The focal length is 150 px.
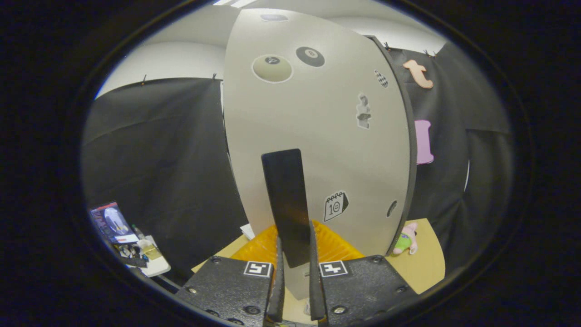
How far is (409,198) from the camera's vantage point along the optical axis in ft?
0.938

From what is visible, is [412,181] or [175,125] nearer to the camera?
[412,181]

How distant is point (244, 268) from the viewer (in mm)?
62

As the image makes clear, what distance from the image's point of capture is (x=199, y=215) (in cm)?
90.5

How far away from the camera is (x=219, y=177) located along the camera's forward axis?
1.035 meters

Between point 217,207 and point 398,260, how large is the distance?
4.013ft

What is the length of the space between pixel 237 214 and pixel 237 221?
0.246 ft

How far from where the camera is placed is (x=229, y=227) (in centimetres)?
105.9

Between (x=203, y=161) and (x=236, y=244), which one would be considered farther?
(x=203, y=161)

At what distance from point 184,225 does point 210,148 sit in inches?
27.94

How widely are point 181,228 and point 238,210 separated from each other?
531mm

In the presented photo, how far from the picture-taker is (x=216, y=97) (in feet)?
3.218

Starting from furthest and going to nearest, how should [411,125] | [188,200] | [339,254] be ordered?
[188,200] → [411,125] → [339,254]

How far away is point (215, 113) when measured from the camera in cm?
99.1

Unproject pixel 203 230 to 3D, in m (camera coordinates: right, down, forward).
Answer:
(-0.725, 0.551, 0.912)

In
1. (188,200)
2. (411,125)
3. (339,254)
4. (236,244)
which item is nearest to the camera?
(339,254)

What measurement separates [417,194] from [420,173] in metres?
0.168

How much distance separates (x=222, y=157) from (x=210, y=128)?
283mm

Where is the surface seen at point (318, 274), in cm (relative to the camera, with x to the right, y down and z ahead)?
(1.3, 6.7, 6.2)

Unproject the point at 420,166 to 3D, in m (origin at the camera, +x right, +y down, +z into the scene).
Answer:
(0.791, -0.018, 0.689)

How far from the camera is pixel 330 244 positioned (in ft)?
0.322

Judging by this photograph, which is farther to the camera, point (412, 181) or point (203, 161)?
point (203, 161)

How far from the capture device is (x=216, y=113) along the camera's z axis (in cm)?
99.6
